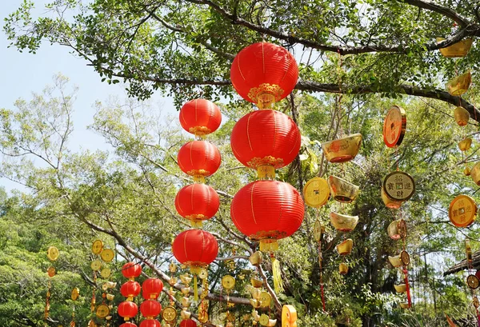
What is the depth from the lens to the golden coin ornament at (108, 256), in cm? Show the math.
Edges: (100, 255), (114, 255)
Physical size parallel to the image plane ≈ 28.8 cm
Size in the image = 114 − 100 = 14 px
Focal length ≈ 470 px
Distance from the camera = focal length × physical size / size in the image = 470 × 28.8 / 14 = 966.9 cm
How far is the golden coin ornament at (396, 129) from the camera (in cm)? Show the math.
Edges: (396, 105), (391, 148)
Physical size parallel to the image plane ≈ 38.9 cm
Size in the image = √((396 − 391)² + (148 − 105)²) = 43 px
Distance from the camera = focal length × physical size / size in the image = 470 × 38.9 / 43 = 425.2 cm
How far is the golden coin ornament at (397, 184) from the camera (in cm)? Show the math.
Edges: (382, 185), (415, 185)
Physical size parallel to the image plane ≈ 29.4 cm
Size in the image = 415 − 382 = 33 px
Distance from the camera = focal length × physical size / size in the image = 470 × 29.4 / 33 = 418.7 cm
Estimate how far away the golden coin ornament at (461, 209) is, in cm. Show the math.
Edges: (462, 194), (462, 227)
Physical size parallel to the image plane ≈ 32.8 cm
Size in the image = 227 − 194 = 33 px
Distance from the camera = focal length × physical size / size in the image = 470 × 32.8 / 33 = 467.2 cm
